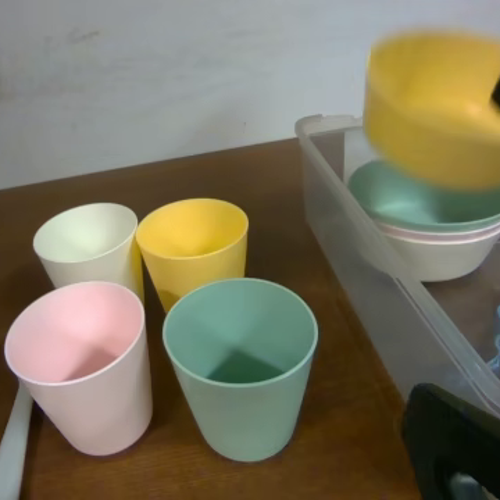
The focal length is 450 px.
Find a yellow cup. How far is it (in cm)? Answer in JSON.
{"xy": [195, 229], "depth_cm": 34.6}
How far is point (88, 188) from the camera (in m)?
0.576
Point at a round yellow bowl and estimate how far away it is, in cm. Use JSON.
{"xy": [465, 145], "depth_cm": 24.3}
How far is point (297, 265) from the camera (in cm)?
39.6
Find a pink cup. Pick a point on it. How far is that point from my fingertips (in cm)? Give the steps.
Where the fingertips would meet: pixel (190, 411), depth ≈ 9.5 cm
Pink cup: pixel (77, 359), depth ≈ 28.7 cm
Ahead = object depth − fingertip depth = 28.7 − 9.5 = 19.2 cm
Right of the fingertips ≈ -7.4 cm
Down from the fingertips ≈ 3.5 cm
Total distance = √(ahead² + right² + down²) = √(19.2² + (-7.4)² + 3.5²) = 20.9 cm
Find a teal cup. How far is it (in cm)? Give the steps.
Location: (240, 324)
Opposite edges: (219, 281), (284, 447)
Span in pixels = √((284 − 219)² + (447 − 281)²) = 178 px
Physical span ≈ 9.9 cm
Depth = focal length × physical span ÷ span in pixels = 450 × 9.9 ÷ 178 = 25.0 cm
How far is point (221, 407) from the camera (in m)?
0.214
